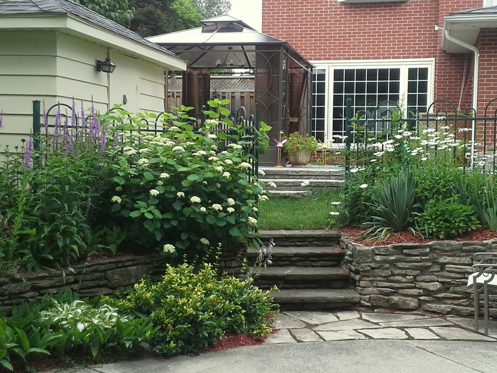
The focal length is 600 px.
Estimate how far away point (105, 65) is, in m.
7.457
